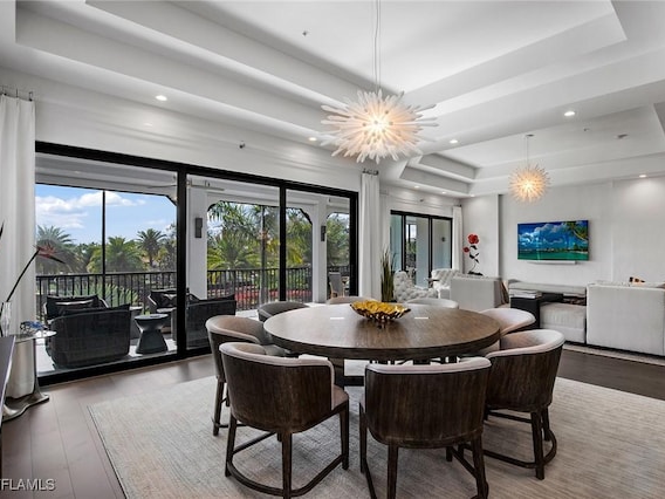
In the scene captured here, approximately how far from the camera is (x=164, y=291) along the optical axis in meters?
4.74

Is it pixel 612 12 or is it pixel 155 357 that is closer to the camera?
pixel 612 12

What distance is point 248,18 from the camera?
3.33 metres

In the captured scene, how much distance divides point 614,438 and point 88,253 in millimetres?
5168

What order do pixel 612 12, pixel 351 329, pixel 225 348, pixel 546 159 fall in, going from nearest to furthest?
pixel 225 348
pixel 351 329
pixel 612 12
pixel 546 159

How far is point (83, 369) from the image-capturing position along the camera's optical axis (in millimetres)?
3939

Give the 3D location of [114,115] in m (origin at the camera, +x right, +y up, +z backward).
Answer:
(-2.29, 1.41, -3.98)

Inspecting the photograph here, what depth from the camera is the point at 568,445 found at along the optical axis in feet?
7.87

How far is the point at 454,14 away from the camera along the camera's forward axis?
3.19 meters

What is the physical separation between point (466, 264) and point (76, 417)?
365 inches

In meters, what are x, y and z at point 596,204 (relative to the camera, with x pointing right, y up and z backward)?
(5.96, 1.02, -8.02)

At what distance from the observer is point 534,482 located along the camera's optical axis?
204 centimetres

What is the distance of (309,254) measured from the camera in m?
6.53

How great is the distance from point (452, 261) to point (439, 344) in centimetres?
854

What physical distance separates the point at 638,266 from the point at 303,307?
758 centimetres

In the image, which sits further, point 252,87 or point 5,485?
point 252,87

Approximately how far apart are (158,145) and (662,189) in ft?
29.9

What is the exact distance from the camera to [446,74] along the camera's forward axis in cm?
429

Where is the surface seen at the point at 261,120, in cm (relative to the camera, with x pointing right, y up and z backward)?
(-89, 163, -469)

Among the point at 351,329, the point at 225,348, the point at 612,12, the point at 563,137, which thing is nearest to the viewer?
the point at 225,348

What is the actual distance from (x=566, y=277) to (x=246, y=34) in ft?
27.8

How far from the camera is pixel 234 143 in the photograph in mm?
4995

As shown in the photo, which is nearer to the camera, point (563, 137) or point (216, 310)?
point (216, 310)
